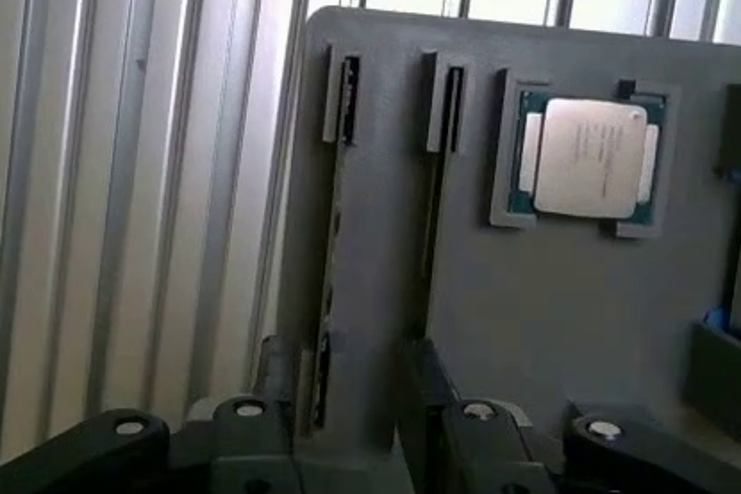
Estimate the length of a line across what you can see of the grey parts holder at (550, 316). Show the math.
Physical span: about 17.2 cm
Edges: (288, 224), (730, 264)
Apparent span = sqrt((730 - 288)^2 + (264 - 224)^2) = 444 px
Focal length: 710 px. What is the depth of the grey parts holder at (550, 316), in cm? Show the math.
Distance = focal length * physical span / apparent span = 710 * 17.2 / 444 = 27.5 cm
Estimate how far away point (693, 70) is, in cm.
26.4
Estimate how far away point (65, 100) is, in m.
0.271
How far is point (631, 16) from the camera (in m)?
0.269
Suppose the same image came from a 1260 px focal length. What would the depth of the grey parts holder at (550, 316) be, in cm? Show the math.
Distance = focal length * physical span / apparent span = 1260 * 17.2 / 444 = 48.8 cm
